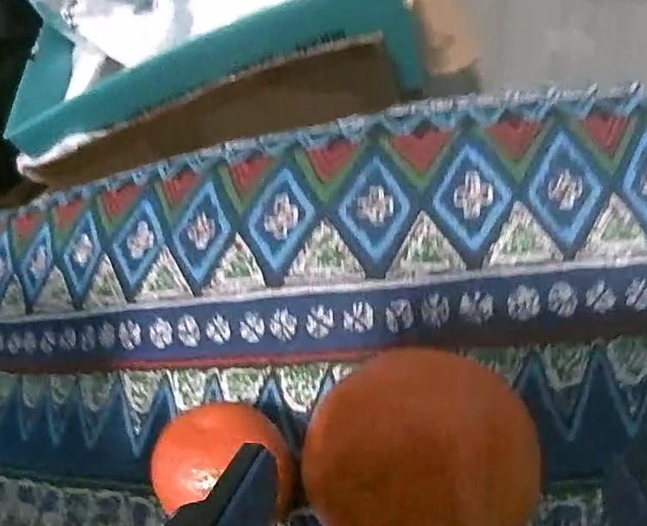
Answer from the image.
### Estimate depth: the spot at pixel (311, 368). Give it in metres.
0.188 m or so.

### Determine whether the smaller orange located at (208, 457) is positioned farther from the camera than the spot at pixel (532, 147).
No.

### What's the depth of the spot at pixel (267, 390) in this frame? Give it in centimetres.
It's roughly 19.2 cm from the lens.

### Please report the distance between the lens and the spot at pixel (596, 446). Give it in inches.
Roughly 5.8 in from the viewpoint.

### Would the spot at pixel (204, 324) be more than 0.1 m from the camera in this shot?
Yes.

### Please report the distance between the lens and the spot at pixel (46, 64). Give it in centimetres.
45.5 cm or so.

